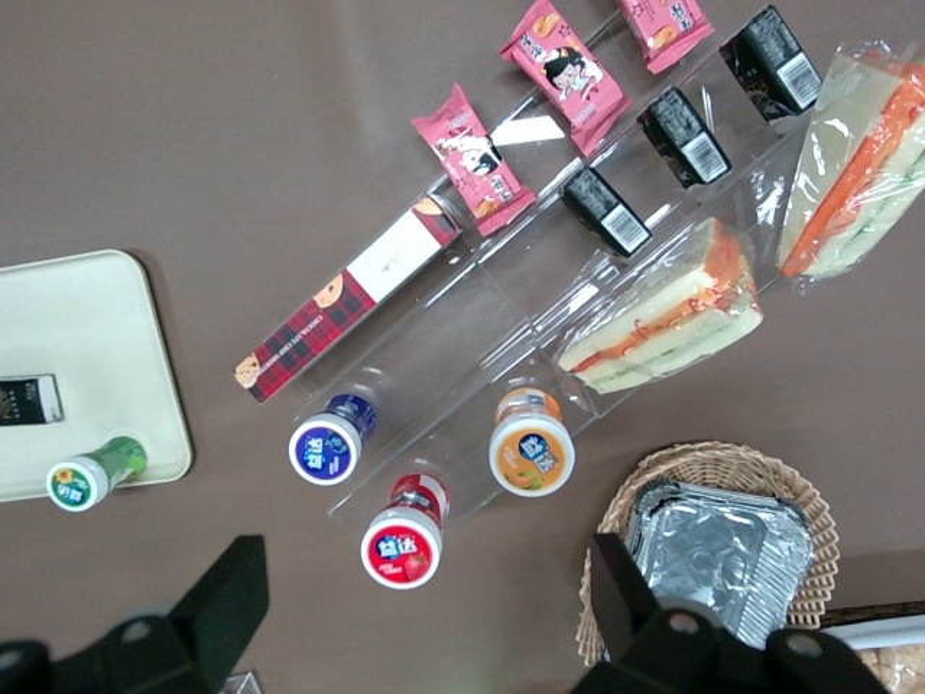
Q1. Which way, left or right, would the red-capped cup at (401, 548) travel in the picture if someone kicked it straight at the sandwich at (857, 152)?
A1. right

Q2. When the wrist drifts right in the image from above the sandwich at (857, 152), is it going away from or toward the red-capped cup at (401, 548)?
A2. away from

